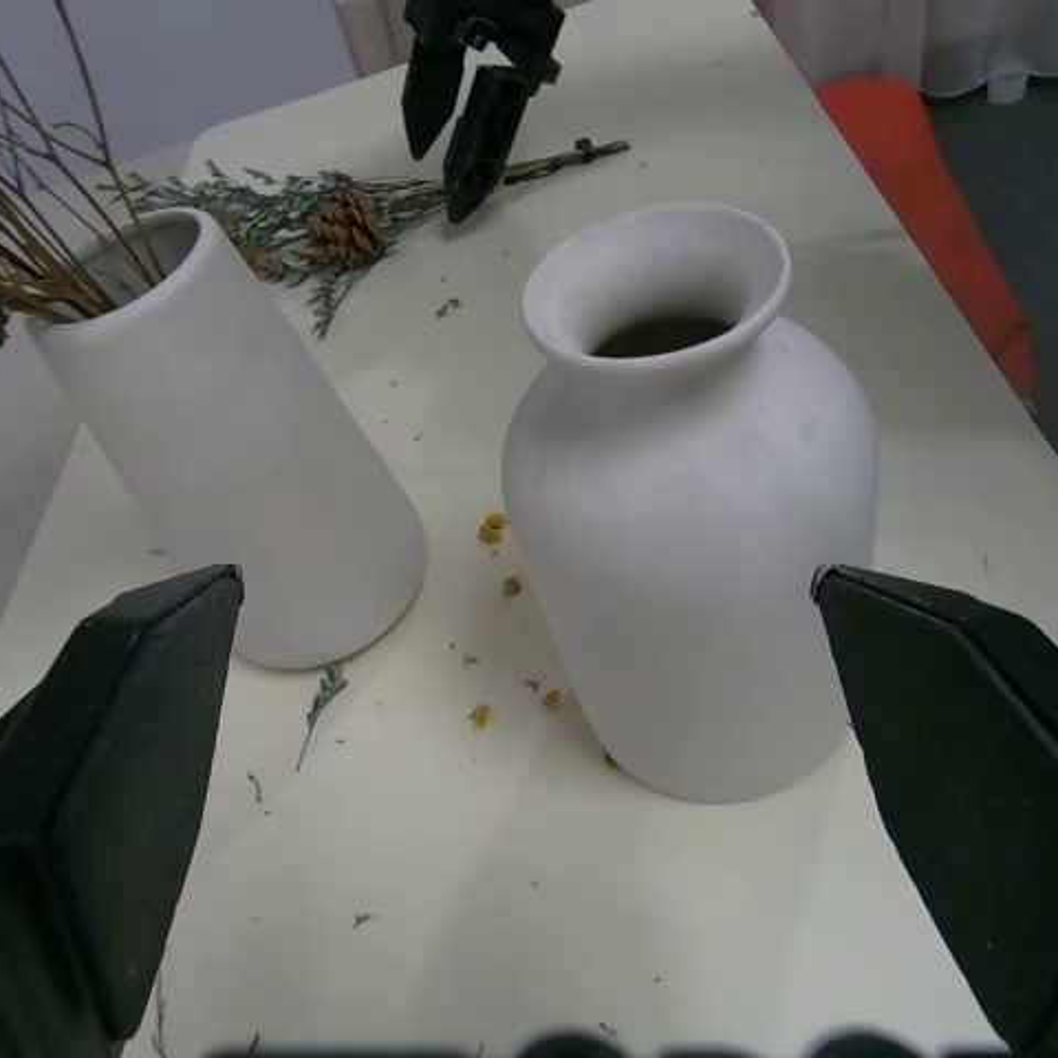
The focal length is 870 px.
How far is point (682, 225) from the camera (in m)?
0.17
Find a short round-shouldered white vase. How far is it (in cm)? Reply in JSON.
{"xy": [695, 494], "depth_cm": 15.1}
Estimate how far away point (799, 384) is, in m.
0.15
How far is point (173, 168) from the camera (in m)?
0.65
